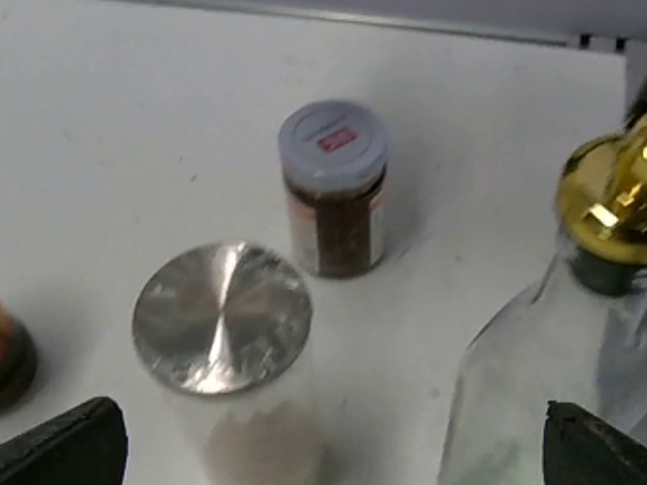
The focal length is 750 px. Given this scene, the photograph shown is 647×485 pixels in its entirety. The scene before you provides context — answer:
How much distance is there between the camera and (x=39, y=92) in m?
0.614

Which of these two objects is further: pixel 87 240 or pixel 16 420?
pixel 87 240

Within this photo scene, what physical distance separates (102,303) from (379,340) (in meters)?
0.177

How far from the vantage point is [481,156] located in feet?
1.796

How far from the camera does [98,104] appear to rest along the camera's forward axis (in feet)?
1.976

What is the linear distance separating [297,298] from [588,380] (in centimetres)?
12.2

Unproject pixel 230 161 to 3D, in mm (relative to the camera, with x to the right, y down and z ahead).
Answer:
(-66, -56, 555)

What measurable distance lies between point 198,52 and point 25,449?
0.559 metres

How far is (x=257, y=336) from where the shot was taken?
27.9 centimetres

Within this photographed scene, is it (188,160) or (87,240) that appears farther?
(188,160)

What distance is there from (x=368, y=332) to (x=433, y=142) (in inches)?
6.70

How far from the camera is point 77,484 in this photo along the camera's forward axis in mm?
124

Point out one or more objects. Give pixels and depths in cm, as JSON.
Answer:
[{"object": "bottle", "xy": [571, 384], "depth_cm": 20.4}, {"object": "shaker", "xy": [232, 374], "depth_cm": 27.1}]

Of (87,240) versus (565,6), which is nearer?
(87,240)

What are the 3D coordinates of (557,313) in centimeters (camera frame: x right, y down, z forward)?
(6.1, 1.9, 19.3)

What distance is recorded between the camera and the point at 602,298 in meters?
0.179

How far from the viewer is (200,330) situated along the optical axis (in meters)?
0.282

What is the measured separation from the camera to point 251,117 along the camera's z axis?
23.00 inches
